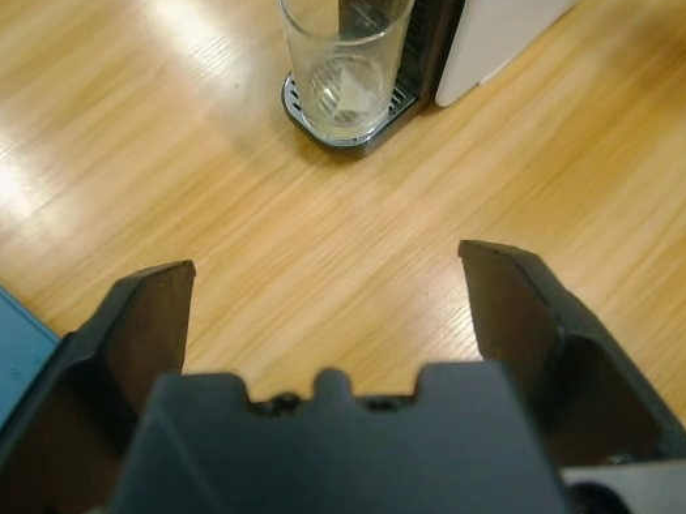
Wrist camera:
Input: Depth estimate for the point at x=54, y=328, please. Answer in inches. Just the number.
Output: 10.0
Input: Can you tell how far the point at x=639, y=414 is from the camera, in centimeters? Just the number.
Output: 6.4
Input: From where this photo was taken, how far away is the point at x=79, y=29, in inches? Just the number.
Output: 13.3
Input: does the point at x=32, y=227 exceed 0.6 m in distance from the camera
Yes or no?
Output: no
